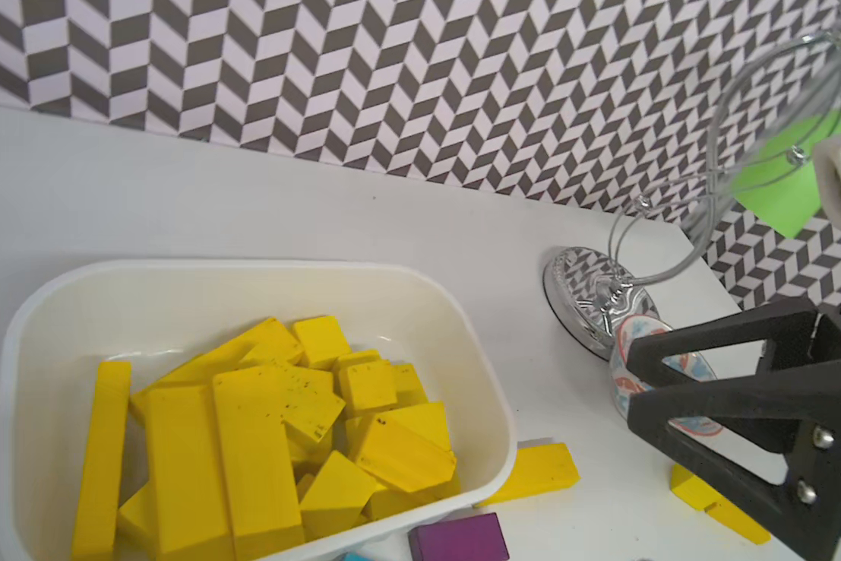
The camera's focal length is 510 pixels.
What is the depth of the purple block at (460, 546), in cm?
33.6
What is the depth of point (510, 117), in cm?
59.6
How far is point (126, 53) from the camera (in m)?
0.401
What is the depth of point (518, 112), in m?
0.595
